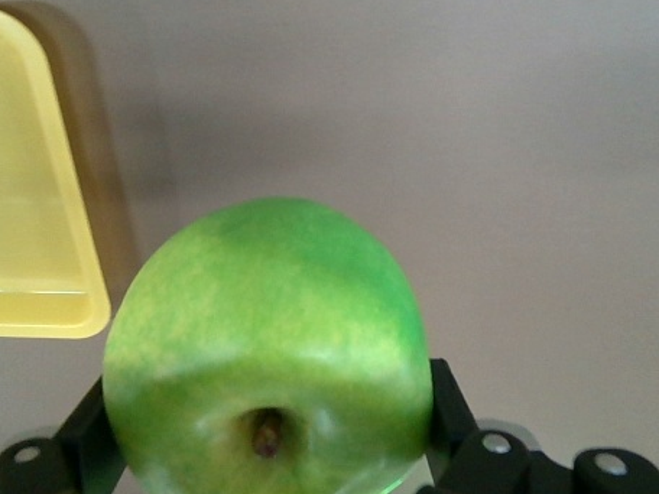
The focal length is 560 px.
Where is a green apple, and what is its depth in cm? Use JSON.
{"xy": [269, 367], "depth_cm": 10.9}
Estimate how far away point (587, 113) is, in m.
0.364
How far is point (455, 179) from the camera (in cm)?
39.4
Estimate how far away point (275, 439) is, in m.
0.118
